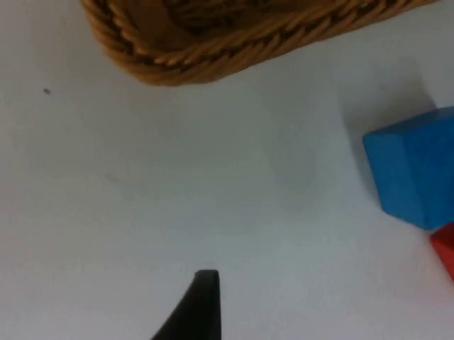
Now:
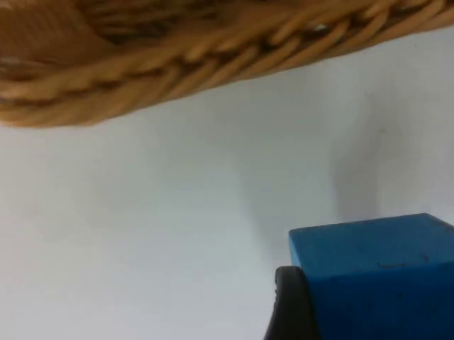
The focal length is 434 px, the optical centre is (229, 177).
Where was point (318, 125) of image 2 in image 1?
[346, 89]
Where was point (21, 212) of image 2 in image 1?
[108, 179]
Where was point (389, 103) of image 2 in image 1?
[395, 70]
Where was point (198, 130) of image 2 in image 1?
[255, 100]
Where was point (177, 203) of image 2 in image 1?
[240, 160]
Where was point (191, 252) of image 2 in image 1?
[252, 199]
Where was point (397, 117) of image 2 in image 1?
[402, 80]
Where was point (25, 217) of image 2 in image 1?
[112, 184]
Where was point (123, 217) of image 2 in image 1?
[196, 176]
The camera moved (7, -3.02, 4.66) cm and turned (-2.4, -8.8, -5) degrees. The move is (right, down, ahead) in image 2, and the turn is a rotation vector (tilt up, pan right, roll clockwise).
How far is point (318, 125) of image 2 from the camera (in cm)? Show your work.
Same point in image 1: (346, 89)
Lens distortion: small
Without the rotation = (346, 89) rotated by (2.4, 8.8, 5) degrees = (431, 79)
Shift in x = 431 - 318 = 113 px
Pixels from centre = 431 - 229 = 202 px
Depth = (focal length * move right - pixels from centre * move ahead) / shift = (434 * 7 - 202 * 4.66) / 113 = (3038 - 941.32) / 113 = 2096.68 / 113 = 18.6 cm
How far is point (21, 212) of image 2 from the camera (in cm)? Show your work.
Same point in image 1: (108, 179)
Lens distortion: small
Without the rotation = (108, 179) rotated by (2.4, 8.8, 5) degrees = (178, 154)
Shift in x = 178 - 21 = 157 px
Pixels from centre = 178 - 229 = -51 px
Depth = (focal length * move right - pixels from centre * move ahead) / shift = (434 * 7 - (-51) * 4.66) / 157 = (3038 - (-237.66)) / 157 = 3275.66 / 157 = 20.9 cm
